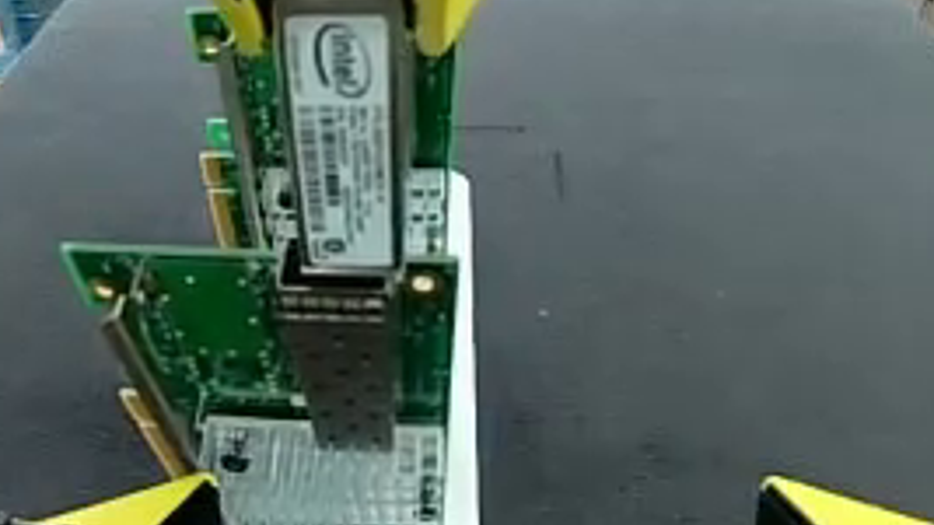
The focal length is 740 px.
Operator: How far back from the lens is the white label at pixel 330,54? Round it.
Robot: 3 inches
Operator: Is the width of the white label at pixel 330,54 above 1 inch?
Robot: Nope
